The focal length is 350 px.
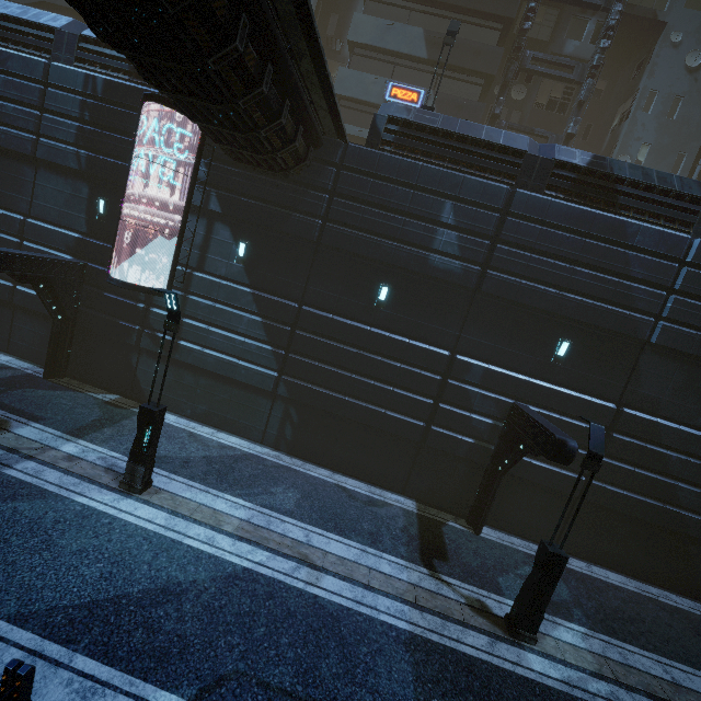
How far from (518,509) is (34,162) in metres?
23.5

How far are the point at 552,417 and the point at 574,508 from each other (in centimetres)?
367

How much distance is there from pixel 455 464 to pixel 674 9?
30412mm

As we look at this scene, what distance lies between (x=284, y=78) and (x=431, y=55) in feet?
55.6

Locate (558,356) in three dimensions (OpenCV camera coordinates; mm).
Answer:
(7407, 215, 12508)

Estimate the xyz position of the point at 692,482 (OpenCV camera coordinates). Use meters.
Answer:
(11.98, 4.62, 12.27)

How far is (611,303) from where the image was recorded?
1198 centimetres

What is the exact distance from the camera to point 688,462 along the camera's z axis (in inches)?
479

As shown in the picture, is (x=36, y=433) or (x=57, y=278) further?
(x=57, y=278)

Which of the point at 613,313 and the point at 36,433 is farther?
the point at 613,313

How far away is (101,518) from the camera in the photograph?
843 centimetres

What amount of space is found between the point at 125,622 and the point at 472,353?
1180 centimetres

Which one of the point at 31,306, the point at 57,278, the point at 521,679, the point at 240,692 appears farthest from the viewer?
the point at 31,306

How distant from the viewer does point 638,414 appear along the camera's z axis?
40.1 feet

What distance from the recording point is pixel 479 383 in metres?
12.8

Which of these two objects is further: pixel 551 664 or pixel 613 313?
pixel 613 313

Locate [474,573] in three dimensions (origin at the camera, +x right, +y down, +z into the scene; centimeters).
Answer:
(376, 675, 1061)

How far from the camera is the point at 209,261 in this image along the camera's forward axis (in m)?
13.7

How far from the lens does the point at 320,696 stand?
243 inches

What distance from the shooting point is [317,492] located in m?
12.2

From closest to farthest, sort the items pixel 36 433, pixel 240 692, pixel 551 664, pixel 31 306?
pixel 240 692 < pixel 551 664 < pixel 36 433 < pixel 31 306

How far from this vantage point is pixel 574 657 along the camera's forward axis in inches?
340

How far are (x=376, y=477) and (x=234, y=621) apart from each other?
7646 mm
